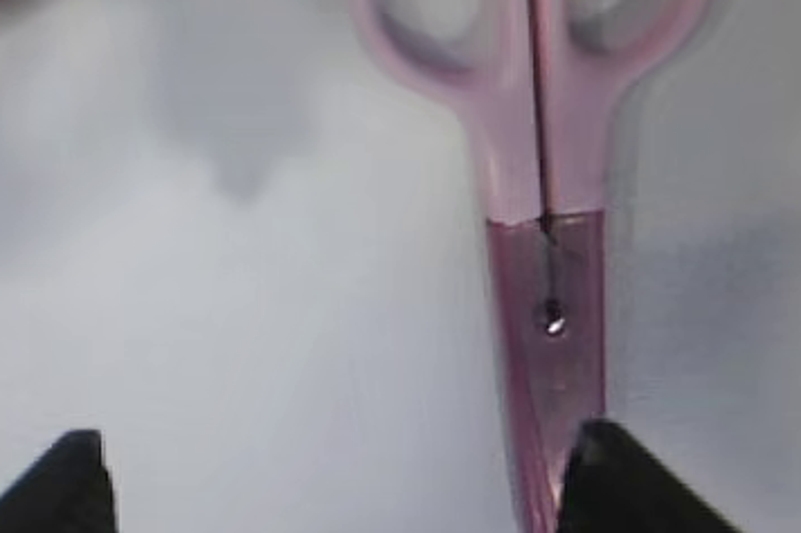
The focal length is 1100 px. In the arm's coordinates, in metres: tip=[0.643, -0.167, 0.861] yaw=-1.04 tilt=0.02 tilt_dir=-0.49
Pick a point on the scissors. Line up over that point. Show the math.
Scissors: at (536, 104)
Where the gripper would land: (318, 226)
Gap right in the image ~ 0.034 m
Gap up in the image ~ 0.021 m
Image right, in the arm's axes = (cos(yaw), sin(yaw)) = (cos(-1.04), sin(-1.04)) = (0.506, -0.862)
Image up, in the arm's axes = (-sin(yaw), cos(yaw)) = (0.862, 0.506)
Move = gap right * image right + gap up * image up = 0.034 * (0.506, -0.862) + 0.021 * (0.862, 0.506) = (0.035, -0.019) m
Goal = tip + move = (0.643, -0.167) + (0.035, -0.019) = (0.678, -0.186) m
Length of the move = sqrt(0.035**2 + (-0.019)**2) = 0.040 m
Already lined up (within 0.02 m)? 0.040 >= 0.02, so no
